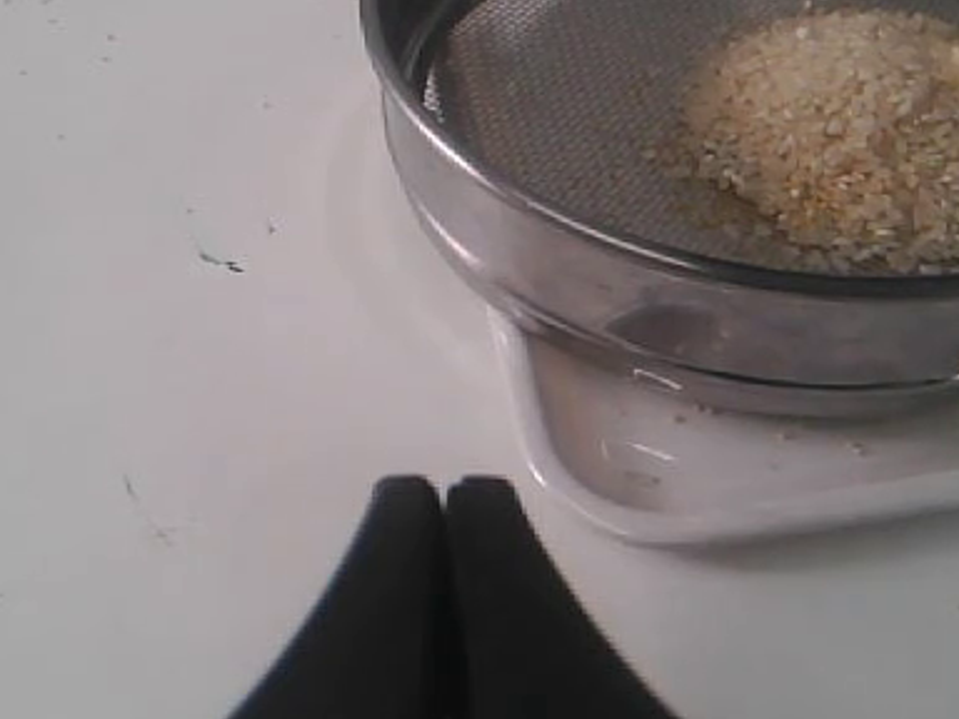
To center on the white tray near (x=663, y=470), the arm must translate right.
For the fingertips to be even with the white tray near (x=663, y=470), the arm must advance 0.13 meters.
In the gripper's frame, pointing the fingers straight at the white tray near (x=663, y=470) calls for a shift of 0.05 meters right and 0.07 meters down.
